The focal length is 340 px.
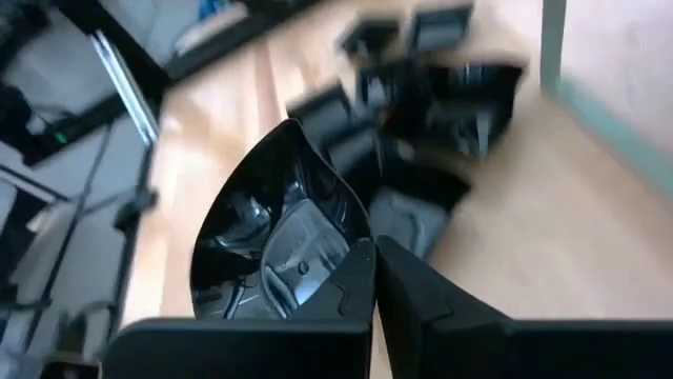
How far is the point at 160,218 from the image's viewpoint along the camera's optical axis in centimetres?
36.1

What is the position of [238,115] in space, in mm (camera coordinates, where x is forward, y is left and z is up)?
(414, 118, 92)

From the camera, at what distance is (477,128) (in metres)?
0.23

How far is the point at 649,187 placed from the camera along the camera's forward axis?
0.629ft

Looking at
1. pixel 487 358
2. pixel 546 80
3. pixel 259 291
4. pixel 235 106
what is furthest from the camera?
pixel 235 106

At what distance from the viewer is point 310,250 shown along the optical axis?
14.0 cm

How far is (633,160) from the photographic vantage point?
0.20 m

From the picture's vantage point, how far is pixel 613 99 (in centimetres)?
23.0

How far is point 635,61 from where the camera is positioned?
0.24 metres

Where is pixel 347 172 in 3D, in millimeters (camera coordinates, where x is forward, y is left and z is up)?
(257, -9, 14)

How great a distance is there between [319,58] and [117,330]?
34.9 centimetres

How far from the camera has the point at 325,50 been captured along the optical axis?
16.46 inches

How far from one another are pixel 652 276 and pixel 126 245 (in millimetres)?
424

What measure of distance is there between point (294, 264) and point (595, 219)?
0.18 meters

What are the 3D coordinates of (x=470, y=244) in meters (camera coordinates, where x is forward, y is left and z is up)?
(0.215, -0.085, -0.034)

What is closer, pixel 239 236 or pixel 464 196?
pixel 239 236

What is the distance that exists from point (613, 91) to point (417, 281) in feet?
0.83

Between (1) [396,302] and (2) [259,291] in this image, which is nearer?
(1) [396,302]

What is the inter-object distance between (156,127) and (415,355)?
1.665ft

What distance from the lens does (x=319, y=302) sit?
0.211 feet

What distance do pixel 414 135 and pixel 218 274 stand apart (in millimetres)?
169

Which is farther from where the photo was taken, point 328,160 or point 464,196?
point 328,160

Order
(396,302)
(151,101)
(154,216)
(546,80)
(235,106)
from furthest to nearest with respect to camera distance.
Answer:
(151,101) > (235,106) > (154,216) > (546,80) > (396,302)
